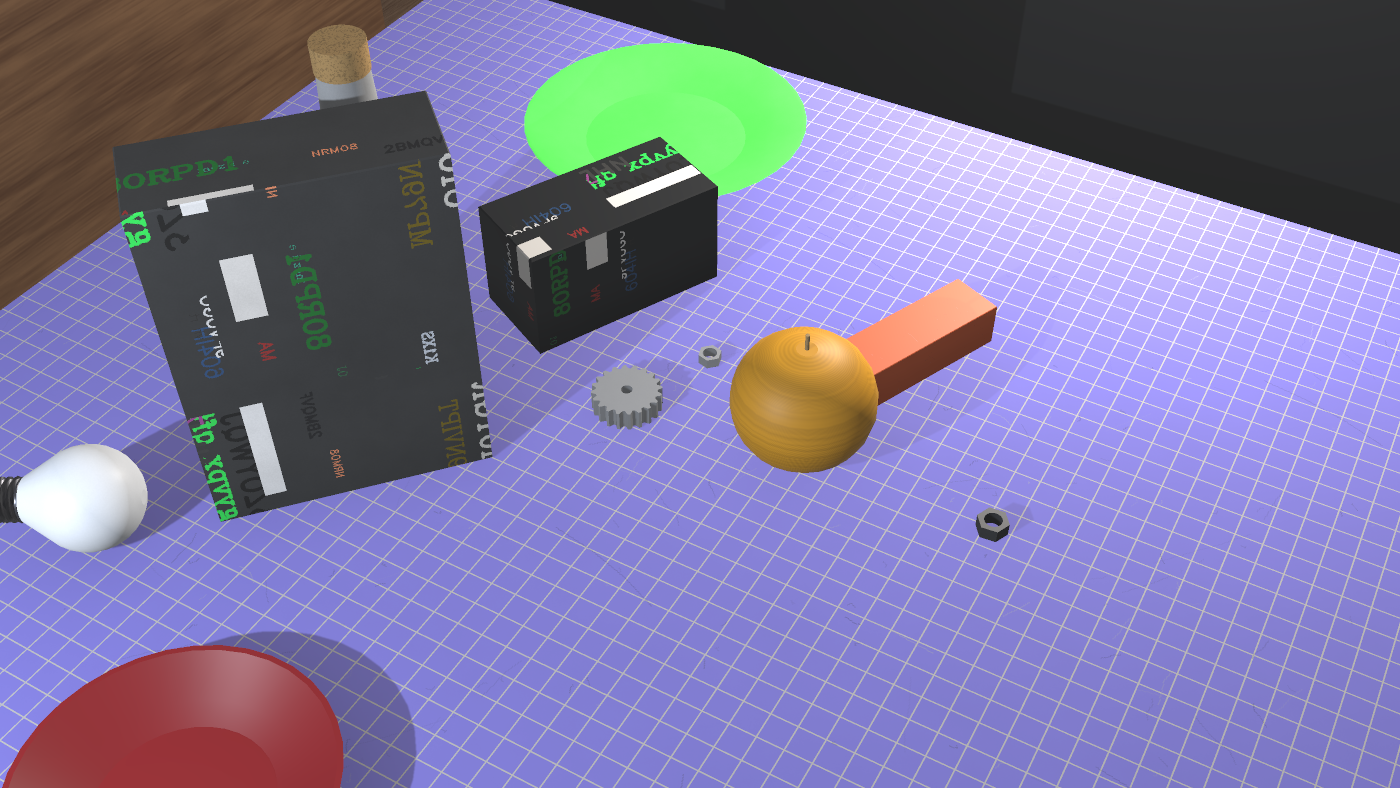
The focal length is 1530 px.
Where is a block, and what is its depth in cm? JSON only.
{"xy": [925, 337], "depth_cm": 92.1}
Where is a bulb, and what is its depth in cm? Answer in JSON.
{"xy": [78, 498], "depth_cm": 79.9}
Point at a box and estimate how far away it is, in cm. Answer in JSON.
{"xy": [600, 242], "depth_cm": 92.6}
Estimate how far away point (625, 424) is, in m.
0.907
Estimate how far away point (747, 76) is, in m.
1.154
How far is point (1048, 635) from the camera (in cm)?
79.7
